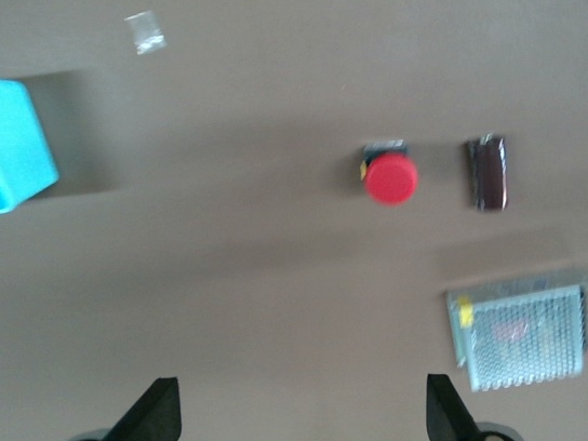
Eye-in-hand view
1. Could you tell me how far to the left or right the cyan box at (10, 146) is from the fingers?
left by 0.261 metres
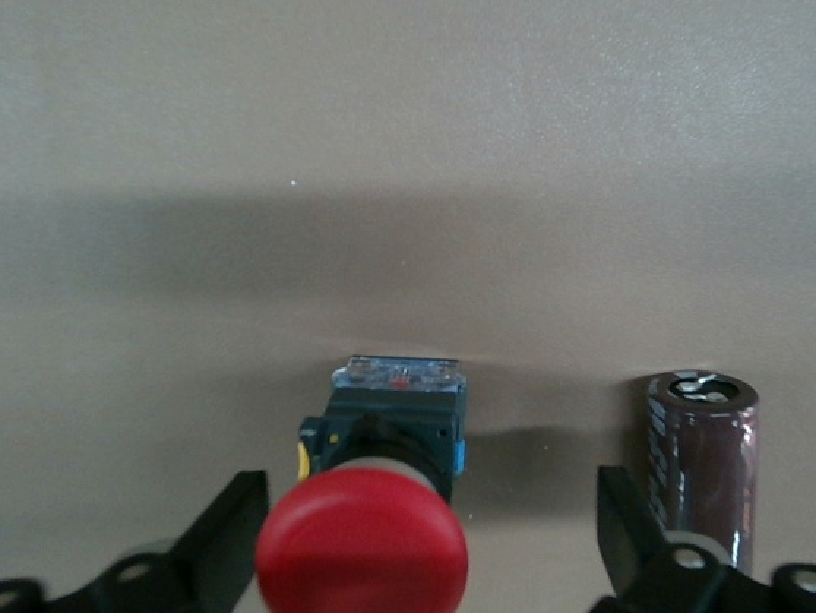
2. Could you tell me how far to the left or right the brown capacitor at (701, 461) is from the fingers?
right by 0.076 metres
